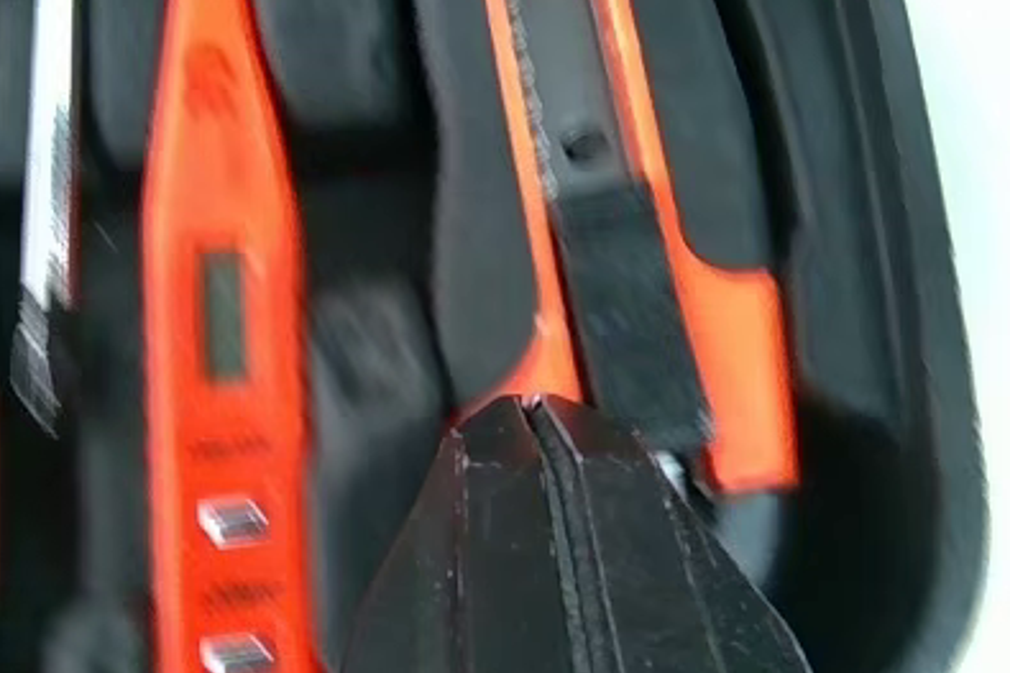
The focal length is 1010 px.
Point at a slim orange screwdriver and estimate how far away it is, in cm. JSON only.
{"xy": [236, 656], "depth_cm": 10.1}
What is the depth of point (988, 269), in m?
0.126
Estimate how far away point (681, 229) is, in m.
0.108
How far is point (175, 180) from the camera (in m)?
0.116
